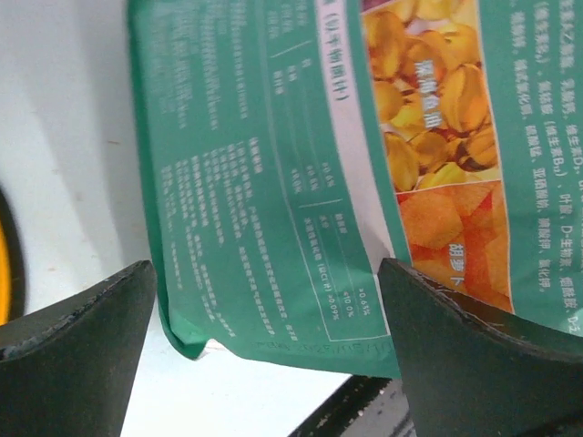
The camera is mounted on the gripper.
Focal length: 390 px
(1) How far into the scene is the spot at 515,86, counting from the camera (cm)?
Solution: approx. 12.5 cm
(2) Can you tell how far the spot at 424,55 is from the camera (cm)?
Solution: approx. 13.0 cm
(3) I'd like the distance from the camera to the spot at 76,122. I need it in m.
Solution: approx. 0.215 m
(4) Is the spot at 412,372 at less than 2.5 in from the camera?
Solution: no
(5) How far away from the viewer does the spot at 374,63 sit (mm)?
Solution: approx. 134 mm
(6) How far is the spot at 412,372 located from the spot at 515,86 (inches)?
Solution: approx. 3.7 in
